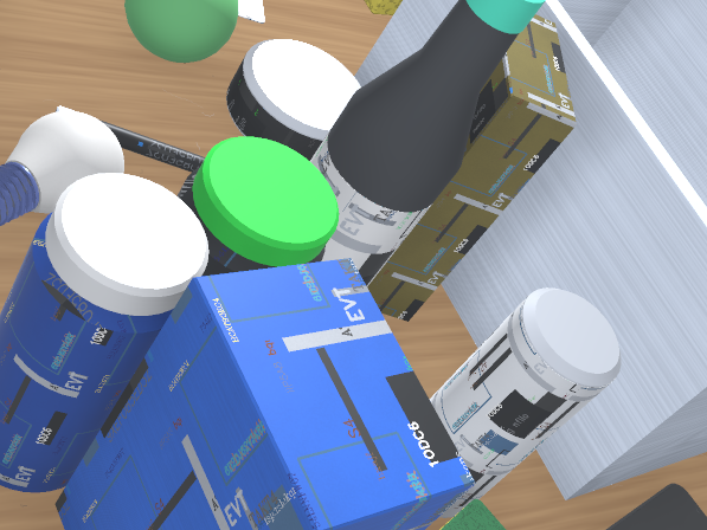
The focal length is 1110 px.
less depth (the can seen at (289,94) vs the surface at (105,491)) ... The surface at (105,491)
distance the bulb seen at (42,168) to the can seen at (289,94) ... 181 millimeters
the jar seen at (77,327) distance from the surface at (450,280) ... 323 millimeters
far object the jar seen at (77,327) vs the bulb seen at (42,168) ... The bulb
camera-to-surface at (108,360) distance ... 399 millimeters
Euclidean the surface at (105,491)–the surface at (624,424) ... 276 millimeters
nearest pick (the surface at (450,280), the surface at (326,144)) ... The surface at (326,144)
